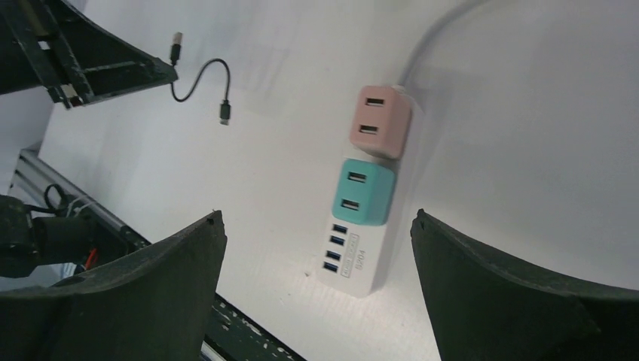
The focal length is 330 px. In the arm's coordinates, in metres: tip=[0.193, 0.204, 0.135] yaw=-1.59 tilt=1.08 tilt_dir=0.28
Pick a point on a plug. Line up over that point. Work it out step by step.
Plug: pixel (382, 110)
Where the gripper would land: (366, 217)
Gap right in the picture: about 0.013 m
Gap up in the picture: about 0.066 m
Picture right, in the arm's axes = (cos(yaw), sin(yaw)) = (cos(-1.59), sin(-1.59)) = (-0.019, -1.000)
Picture up, in the arm's axes = (-sin(yaw), cos(yaw)) = (1.000, -0.019)
Move = gap right * picture right + gap up * picture up = 0.013 * (-0.019, -1.000) + 0.066 * (1.000, -0.019) = (0.066, -0.014) m
New position = tip + move = (0.193, 0.204) + (0.066, -0.014) = (0.259, 0.190) m
Distance to move = sqrt(0.066^2 + (-0.014)^2) = 0.067 m
Already lined up (within 0.02 m)? 0.067 >= 0.02, so no
